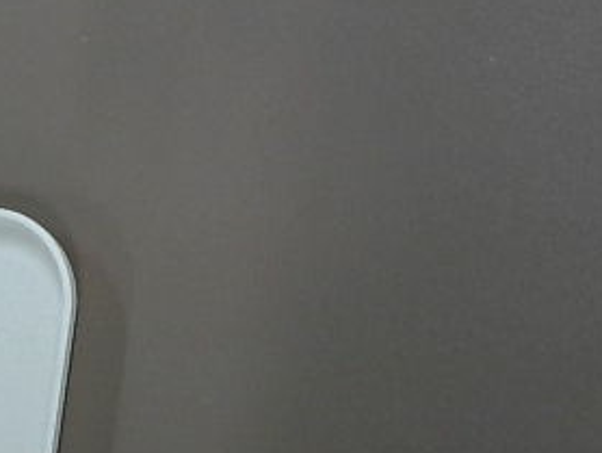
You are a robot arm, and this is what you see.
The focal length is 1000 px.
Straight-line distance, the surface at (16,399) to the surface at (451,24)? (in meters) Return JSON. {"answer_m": 0.204}
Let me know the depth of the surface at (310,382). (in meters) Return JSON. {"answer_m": 0.344}
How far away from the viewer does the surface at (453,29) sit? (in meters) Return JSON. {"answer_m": 0.344}
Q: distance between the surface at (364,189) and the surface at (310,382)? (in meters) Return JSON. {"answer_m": 0.067}
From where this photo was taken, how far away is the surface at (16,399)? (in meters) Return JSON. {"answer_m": 0.365}
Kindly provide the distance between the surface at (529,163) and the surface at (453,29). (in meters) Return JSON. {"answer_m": 0.053}
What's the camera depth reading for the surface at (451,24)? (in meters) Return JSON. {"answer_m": 0.344}
